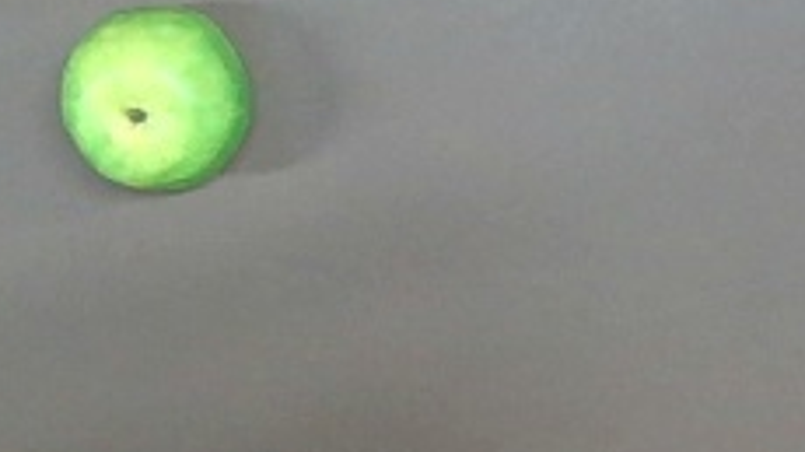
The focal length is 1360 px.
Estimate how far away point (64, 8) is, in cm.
61.2
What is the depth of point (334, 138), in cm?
63.0
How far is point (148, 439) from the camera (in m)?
0.656
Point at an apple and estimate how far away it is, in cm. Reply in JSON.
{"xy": [159, 99], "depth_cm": 55.5}
